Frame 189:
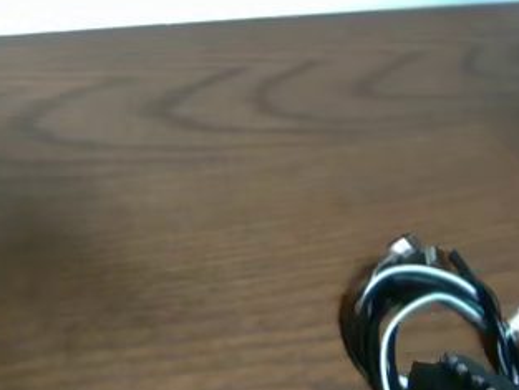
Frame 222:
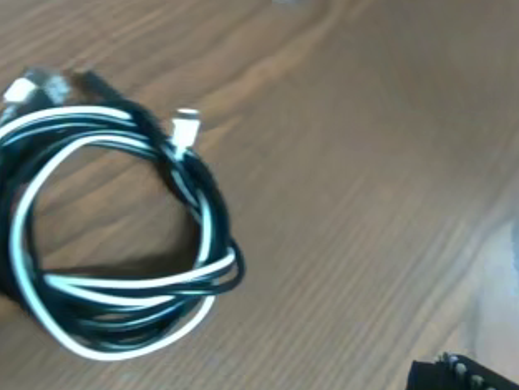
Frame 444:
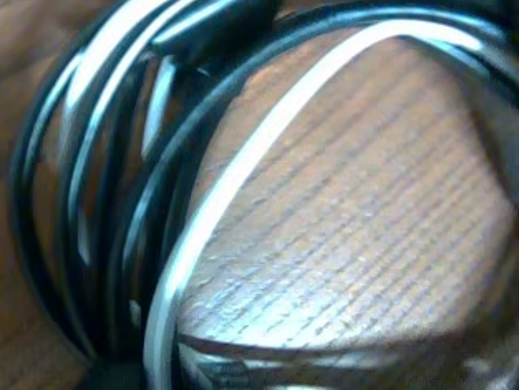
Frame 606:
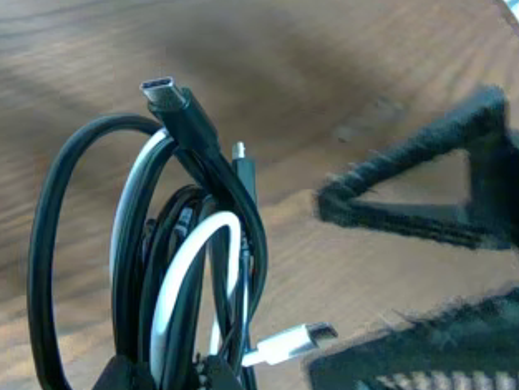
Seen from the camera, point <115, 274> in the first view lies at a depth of 35.4cm.
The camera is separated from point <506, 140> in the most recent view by 21.4cm.
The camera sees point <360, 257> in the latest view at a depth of 39.3cm.
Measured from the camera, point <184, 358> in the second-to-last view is 10.0cm away.
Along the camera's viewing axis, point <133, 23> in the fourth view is 38.2cm out.
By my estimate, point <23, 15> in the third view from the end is 28.9cm from the camera.
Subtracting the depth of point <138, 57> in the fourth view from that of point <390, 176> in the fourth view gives -15.2cm.
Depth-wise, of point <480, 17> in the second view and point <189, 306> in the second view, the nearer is point <189, 306> in the second view.
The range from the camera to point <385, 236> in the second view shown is 34.4cm.
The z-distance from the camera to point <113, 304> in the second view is 22.5cm.
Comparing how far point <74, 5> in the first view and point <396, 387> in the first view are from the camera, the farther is point <74, 5> in the first view.
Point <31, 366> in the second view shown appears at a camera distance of 21.8cm.
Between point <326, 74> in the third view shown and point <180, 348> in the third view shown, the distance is 6.3cm.
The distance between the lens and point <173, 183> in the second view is 28.8cm.
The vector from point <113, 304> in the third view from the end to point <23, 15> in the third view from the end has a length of 17.7cm.
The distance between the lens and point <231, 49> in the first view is 50.6cm.
